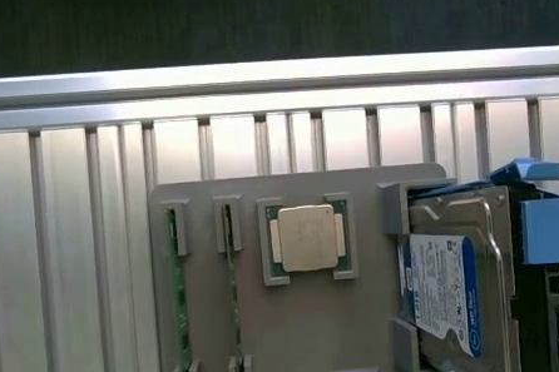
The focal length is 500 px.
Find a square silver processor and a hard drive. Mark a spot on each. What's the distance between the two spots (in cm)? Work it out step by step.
Square silver processor: at (307, 227), depth ≈ 33.2 cm
Hard drive: at (483, 288), depth ≈ 22.4 cm
Difference in the image plane ≈ 7.7 cm
Depth difference = 33.2 − 22.4 = 10.8 cm
Distance = √(difference in the image plane² + depth difference²) = √(7.7² + 10.8²) = 13.3 cm
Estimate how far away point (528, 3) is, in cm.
125.0
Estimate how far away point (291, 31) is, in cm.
121.2
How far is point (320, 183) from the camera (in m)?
0.35
